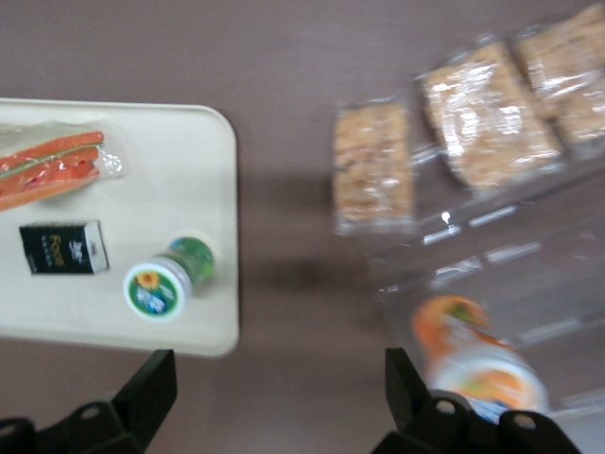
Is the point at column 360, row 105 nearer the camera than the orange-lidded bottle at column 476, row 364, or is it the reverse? the orange-lidded bottle at column 476, row 364
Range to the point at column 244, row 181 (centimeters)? around 35.8 cm
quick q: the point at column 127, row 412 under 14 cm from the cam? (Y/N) Y
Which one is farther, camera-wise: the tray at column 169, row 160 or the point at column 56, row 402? the point at column 56, row 402
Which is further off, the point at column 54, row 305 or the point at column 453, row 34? the point at column 54, row 305
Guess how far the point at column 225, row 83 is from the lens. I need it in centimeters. around 33.5 cm
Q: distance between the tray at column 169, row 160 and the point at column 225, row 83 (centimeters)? around 9.2 cm
